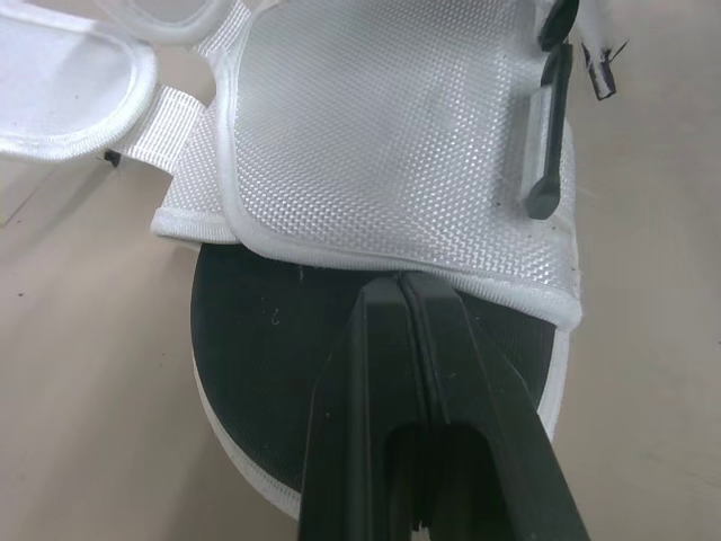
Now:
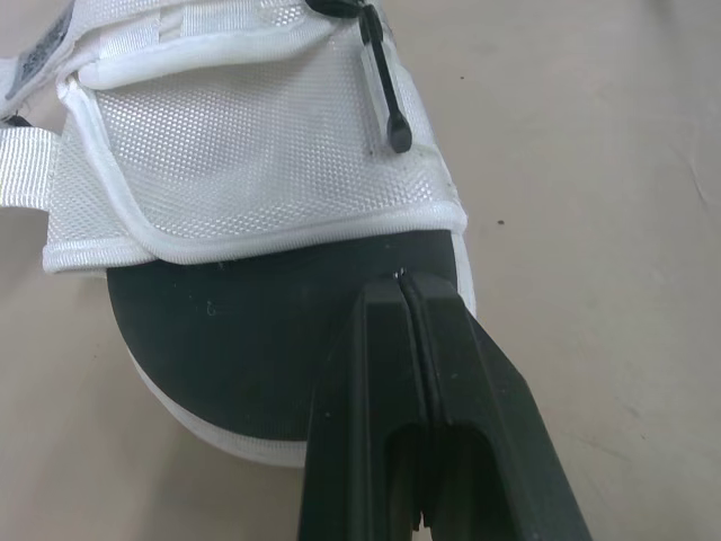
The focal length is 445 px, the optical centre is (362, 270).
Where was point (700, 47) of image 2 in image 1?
out of view
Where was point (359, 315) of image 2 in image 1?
on the gripper
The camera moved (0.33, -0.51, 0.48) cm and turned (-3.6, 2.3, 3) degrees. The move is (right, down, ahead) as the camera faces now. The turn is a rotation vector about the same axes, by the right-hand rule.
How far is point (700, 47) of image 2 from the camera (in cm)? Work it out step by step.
Match in image 1: out of view, so can't triangulate
Depth ≈ 15.2 cm
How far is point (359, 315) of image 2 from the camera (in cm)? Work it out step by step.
Match in image 1: it moves with the camera, so can't triangulate
Depth ≈ 7.1 cm
